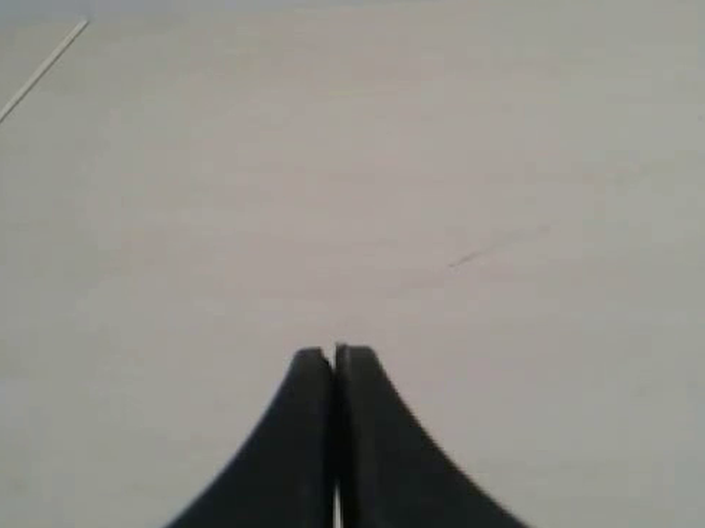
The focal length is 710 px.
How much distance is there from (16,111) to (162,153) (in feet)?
0.520

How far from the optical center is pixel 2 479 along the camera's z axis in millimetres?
309

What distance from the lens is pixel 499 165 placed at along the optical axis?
442 millimetres

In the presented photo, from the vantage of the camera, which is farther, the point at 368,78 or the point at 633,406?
the point at 368,78

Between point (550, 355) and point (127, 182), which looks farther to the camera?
point (127, 182)

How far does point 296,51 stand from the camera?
59.1 cm

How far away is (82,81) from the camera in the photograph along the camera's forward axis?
1.930 ft

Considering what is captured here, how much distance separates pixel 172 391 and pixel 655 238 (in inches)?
10.18

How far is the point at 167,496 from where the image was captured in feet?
0.972

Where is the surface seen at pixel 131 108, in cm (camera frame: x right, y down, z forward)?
(-17.3, -12.1, 54.3)

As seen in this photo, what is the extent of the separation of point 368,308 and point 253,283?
0.218 feet

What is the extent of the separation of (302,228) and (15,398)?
0.566ft

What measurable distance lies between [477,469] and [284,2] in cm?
50.0

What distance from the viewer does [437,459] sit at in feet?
0.276

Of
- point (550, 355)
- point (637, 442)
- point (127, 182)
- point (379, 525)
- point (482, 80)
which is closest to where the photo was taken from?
point (379, 525)

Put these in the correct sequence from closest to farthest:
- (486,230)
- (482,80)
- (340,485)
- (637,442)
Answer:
(340,485)
(637,442)
(486,230)
(482,80)

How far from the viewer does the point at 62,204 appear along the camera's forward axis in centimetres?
45.6

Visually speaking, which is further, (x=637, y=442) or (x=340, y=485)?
(x=637, y=442)

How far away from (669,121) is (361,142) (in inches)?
7.77

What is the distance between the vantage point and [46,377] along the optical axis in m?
0.348

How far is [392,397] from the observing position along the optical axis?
0.317ft

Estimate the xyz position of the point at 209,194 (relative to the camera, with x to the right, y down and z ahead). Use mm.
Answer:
(-92, -45, 450)

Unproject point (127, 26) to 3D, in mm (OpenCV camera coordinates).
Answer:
(-217, -229, 666)
